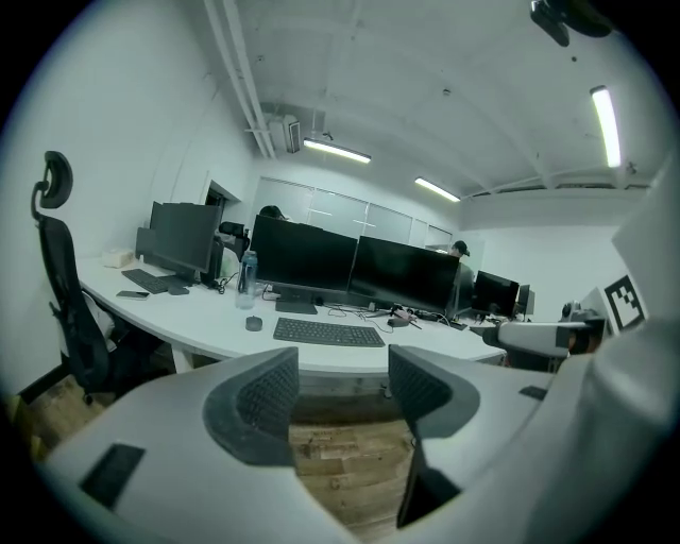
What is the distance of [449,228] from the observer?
12.882ft

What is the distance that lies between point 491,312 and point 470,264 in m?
2.917

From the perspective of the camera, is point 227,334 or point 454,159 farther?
point 454,159

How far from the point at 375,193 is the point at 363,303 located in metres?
3.089

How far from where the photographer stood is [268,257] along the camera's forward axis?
72.9cm

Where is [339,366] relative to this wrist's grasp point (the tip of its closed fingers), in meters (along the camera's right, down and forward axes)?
(-0.022, 0.230, 0.324)

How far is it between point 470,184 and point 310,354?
4.967 metres

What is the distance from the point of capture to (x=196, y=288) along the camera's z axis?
0.677 m

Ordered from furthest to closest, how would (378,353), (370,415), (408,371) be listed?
1. (370,415)
2. (378,353)
3. (408,371)

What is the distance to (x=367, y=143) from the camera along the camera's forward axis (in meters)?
2.934

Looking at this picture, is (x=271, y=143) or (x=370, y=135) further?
(x=370, y=135)

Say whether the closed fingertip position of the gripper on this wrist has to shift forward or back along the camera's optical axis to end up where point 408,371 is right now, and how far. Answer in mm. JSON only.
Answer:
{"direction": "back", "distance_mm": 40}

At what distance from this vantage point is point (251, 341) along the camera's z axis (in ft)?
1.441

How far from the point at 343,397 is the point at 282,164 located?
3.966m

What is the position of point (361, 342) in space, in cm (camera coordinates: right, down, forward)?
(6.6, 27.4, 57.5)

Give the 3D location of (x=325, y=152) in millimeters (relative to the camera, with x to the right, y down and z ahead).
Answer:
(-406, -2574, 3023)

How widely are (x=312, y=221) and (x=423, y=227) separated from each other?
2.696 m

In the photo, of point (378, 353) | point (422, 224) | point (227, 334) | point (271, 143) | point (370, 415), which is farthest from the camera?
point (422, 224)

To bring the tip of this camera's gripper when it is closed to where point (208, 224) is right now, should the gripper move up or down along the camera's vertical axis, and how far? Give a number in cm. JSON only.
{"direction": "up", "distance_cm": 27.2}

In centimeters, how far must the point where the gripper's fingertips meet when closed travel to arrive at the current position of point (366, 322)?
76.6

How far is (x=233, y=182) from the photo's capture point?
7.448ft

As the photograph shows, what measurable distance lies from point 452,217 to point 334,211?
3.289 m

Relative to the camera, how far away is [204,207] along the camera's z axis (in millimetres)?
616

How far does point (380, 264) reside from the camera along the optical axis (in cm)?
92.1

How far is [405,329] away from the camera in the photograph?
817mm

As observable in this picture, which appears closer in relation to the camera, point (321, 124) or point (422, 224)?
point (321, 124)

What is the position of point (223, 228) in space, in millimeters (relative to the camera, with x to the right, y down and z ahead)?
(-1538, -531, 1734)
